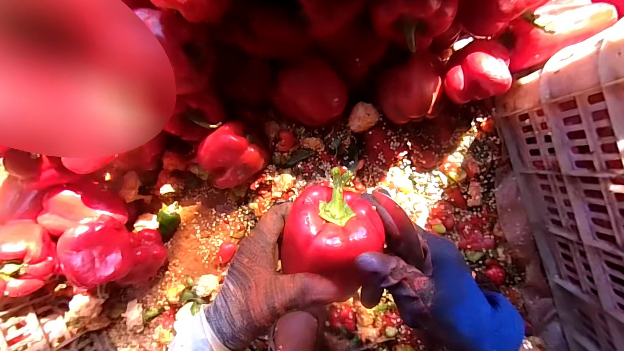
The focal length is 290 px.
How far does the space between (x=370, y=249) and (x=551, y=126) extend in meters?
0.270

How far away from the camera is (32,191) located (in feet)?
1.508

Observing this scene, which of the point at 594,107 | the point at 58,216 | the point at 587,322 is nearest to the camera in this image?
the point at 594,107

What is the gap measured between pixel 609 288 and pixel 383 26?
0.392 m

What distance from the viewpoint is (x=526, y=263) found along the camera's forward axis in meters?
0.424

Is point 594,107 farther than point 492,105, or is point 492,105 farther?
point 492,105

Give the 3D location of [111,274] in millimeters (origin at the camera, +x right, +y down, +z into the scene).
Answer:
(-281, 139, 409)

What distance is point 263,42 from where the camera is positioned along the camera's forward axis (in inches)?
14.61

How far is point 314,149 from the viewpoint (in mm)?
447

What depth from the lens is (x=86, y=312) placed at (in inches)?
18.36

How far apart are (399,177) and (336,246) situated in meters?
0.255

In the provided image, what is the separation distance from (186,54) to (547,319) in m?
0.608

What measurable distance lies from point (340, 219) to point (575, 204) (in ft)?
0.951

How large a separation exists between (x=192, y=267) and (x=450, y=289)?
43.1 cm

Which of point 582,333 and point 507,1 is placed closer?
point 507,1

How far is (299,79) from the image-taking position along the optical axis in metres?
0.397

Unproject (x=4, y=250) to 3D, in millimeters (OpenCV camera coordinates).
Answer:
(-392, 95, 372)

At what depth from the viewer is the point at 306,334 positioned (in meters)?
0.432

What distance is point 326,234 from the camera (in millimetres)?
231

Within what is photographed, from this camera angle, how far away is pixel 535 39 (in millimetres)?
348

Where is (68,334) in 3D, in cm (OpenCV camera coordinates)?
(-40.5, 26.4, 48.6)

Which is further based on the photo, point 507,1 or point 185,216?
point 185,216

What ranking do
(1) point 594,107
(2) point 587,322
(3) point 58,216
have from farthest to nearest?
(3) point 58,216 → (2) point 587,322 → (1) point 594,107
